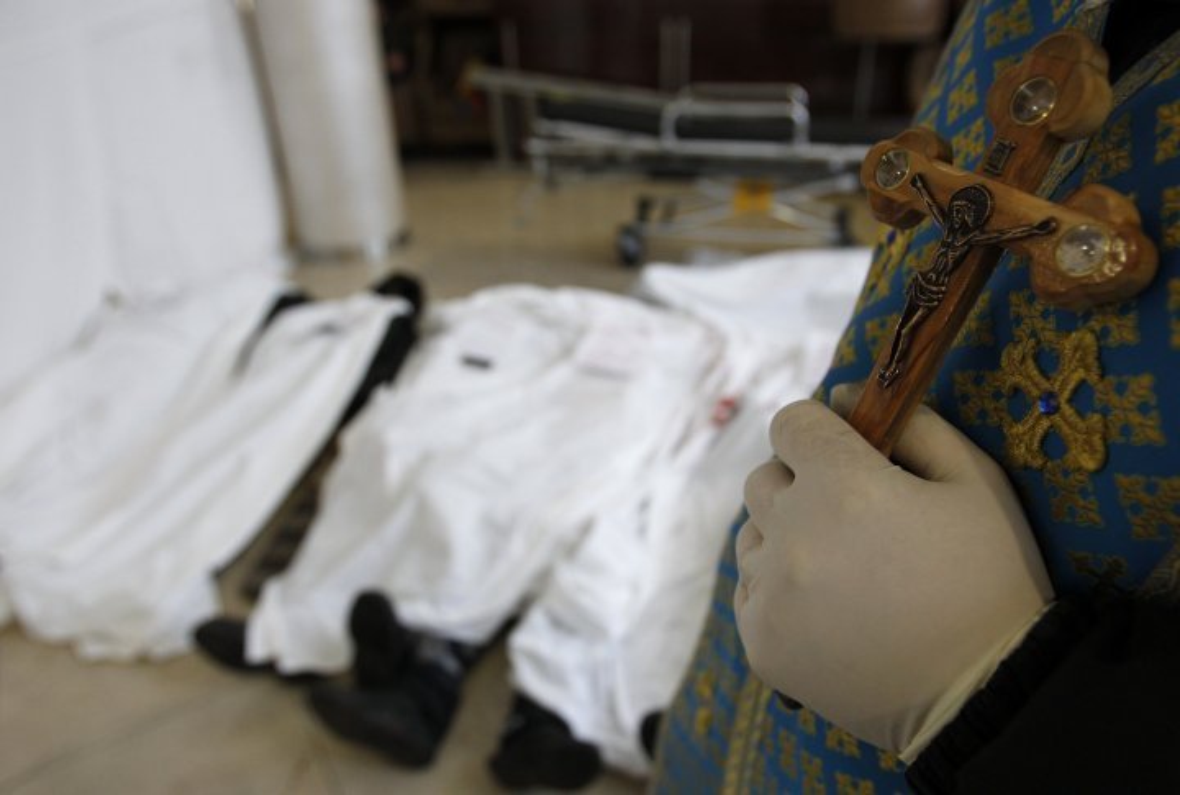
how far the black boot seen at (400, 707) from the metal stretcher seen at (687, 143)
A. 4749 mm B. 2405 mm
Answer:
B. 2405 mm
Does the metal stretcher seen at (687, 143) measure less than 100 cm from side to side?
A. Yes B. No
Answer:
A. Yes
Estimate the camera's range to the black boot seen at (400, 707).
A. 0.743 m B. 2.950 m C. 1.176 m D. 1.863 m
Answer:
D. 1.863 m
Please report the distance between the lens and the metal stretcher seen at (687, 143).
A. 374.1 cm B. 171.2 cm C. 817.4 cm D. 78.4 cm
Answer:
A. 374.1 cm
